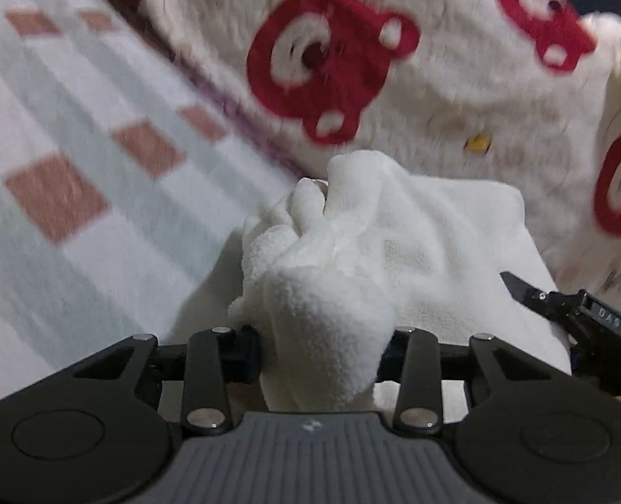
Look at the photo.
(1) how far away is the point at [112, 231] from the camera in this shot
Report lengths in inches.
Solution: 9.3 in
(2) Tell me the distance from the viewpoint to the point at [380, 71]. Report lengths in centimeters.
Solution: 46.1 cm
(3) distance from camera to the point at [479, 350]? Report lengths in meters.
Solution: 0.087 m
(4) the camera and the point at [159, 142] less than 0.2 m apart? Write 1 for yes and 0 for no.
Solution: 0
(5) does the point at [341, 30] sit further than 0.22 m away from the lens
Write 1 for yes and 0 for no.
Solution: 1
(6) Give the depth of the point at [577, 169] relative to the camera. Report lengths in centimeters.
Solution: 47.5 cm
